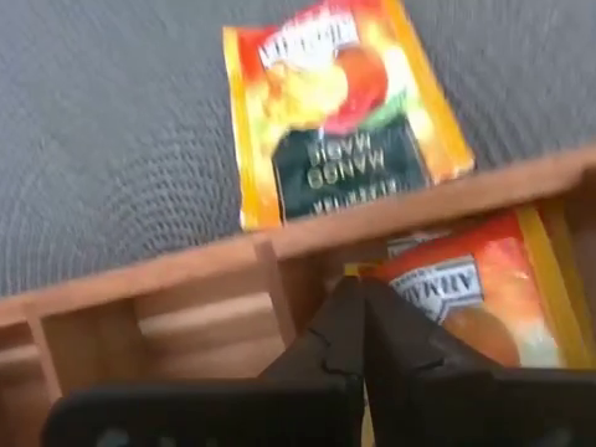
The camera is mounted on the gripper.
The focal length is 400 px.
camera range to the orange tea sachet at <474, 298>	9.4 cm
range to the spot at <317, 118>	12.3 cm
deeper object, the spot at <30, 40> vs the spot at <44, 297>	the spot at <30, 40>
estimated depth of the spot at <147, 200>	16.7 cm
